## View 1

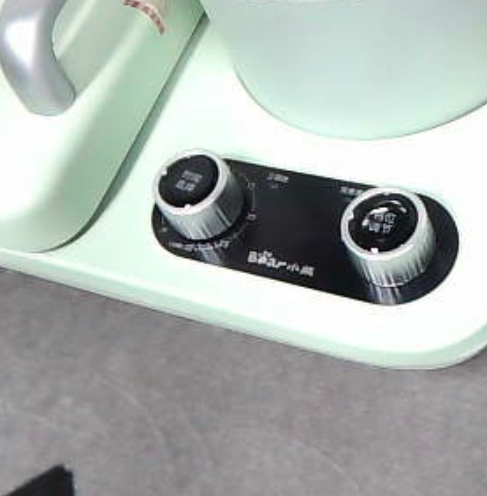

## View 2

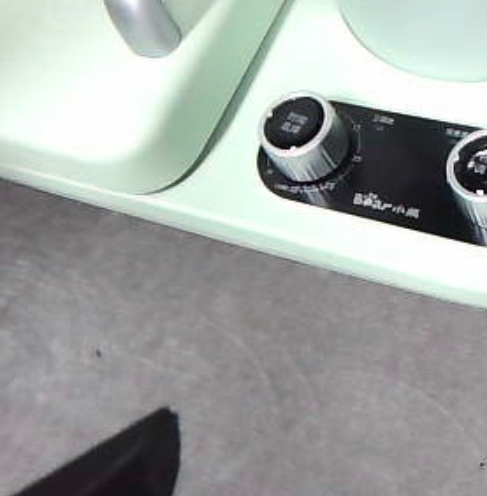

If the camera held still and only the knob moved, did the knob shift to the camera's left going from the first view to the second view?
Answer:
No.
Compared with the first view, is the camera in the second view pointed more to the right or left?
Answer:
Left.
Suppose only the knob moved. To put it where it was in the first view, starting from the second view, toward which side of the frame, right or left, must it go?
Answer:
Left.
